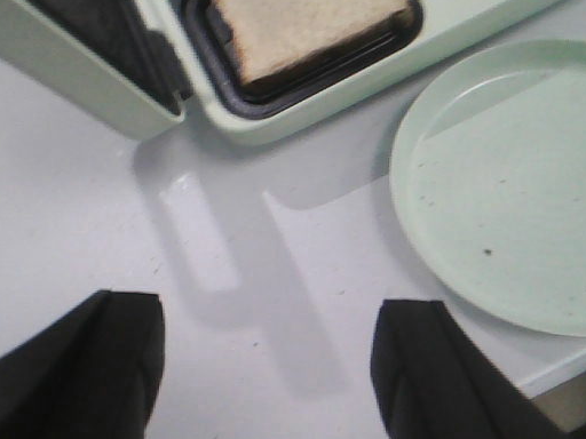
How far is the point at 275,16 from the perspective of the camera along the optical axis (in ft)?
1.006

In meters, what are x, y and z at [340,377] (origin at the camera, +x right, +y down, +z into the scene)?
(0.028, 0.092, 0.332)

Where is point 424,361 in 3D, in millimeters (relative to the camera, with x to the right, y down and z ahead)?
(21, 23, 94)

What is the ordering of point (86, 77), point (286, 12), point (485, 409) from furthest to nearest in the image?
point (286, 12), point (86, 77), point (485, 409)

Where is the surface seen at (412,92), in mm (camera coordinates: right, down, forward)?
(81, -87, 384)

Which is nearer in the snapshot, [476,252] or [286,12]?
[286,12]

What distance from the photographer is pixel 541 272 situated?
1.068ft

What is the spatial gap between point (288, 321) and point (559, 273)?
0.515ft

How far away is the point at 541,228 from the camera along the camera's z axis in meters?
0.334

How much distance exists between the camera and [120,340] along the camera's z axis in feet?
0.319

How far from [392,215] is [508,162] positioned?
0.077 m

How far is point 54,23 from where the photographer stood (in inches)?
8.31

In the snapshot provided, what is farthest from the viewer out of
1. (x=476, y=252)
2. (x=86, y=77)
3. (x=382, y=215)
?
(x=382, y=215)

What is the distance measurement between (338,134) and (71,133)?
0.682ft

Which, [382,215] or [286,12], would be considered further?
[382,215]

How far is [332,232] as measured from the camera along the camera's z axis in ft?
1.188

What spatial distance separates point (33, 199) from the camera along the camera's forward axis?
0.415m

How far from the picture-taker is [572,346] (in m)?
0.314

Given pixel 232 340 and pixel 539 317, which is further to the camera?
pixel 232 340

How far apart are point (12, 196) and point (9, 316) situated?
93 mm

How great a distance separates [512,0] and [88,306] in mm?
315

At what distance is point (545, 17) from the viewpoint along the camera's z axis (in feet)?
1.253

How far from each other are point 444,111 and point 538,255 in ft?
0.352
